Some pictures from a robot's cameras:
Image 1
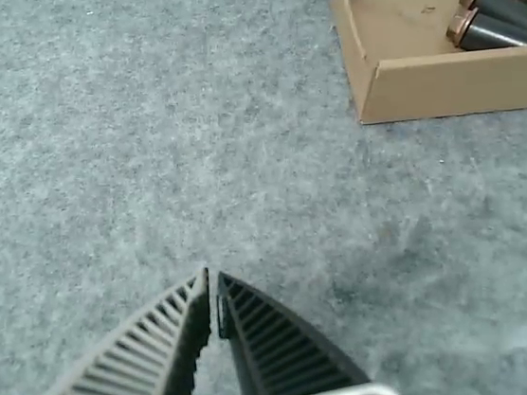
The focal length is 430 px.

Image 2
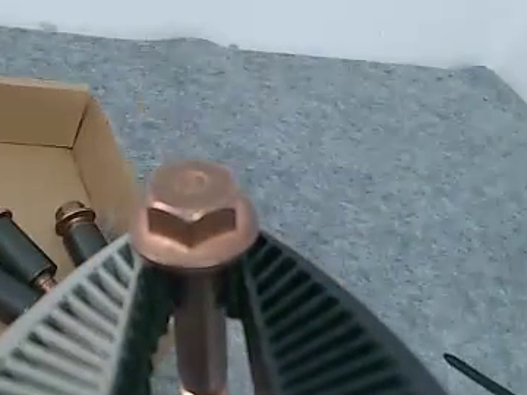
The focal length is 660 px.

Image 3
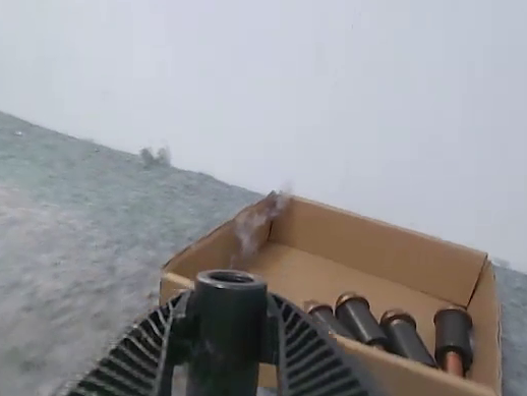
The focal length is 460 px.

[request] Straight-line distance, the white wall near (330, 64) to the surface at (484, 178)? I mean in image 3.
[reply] 164mm
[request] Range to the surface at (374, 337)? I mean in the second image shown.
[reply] 93mm
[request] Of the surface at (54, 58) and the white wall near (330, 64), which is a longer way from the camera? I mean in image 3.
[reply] the surface at (54, 58)
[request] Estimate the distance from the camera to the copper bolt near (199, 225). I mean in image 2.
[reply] 105mm
